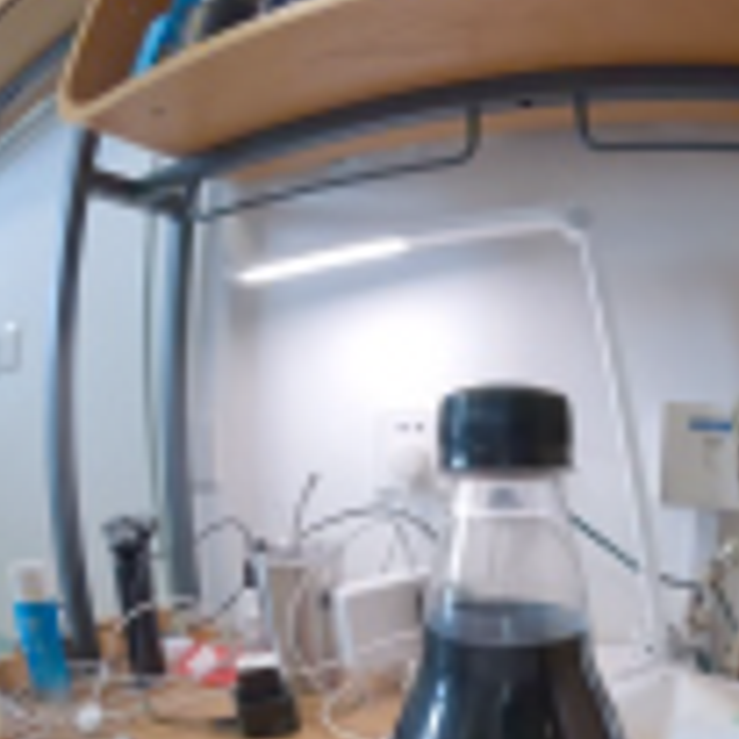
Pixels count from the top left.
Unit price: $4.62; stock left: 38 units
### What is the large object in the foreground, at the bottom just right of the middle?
A bottle of dark liquid

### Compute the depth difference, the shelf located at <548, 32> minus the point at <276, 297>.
-31.2 cm

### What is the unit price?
$4.62

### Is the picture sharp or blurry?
The picture is blurry, with little fine detail visible.

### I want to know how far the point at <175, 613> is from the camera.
69.5 cm

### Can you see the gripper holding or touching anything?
No, no gripper fingers are in view, so nothing can be seen being held or touched.

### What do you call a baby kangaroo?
A joey

